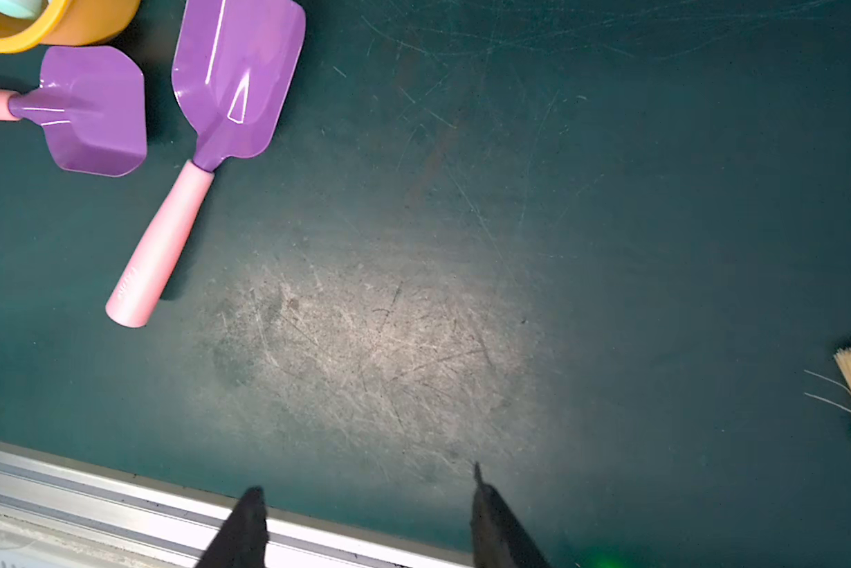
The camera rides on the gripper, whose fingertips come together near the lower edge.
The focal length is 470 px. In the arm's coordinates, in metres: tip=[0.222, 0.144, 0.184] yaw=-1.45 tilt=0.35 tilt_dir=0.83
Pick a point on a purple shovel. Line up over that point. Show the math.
Purple shovel: pixel (241, 30)
Where the gripper would land: (435, 288)
Error right in the image ≈ -0.104 m
Error up in the image ≈ 0.129 m
Image right, in the arm's axes = (cos(yaw), sin(yaw)) = (cos(-1.45), sin(-1.45)) = (0.121, -0.993)
Image up, in the arm's axes = (-sin(yaw), cos(yaw)) = (0.993, 0.121)
Move = error right · image right + error up · image up = -0.104 · (0.121, -0.993) + 0.129 · (0.993, 0.121) = (0.116, 0.119) m
New position = tip + move = (0.222, 0.144) + (0.116, 0.119) = (0.338, 0.263) m
Length of the move = √(0.116² + 0.119²) = 0.166 m
Lined up already (within 0.02 m)? 0.166 ≥ 0.02, so no
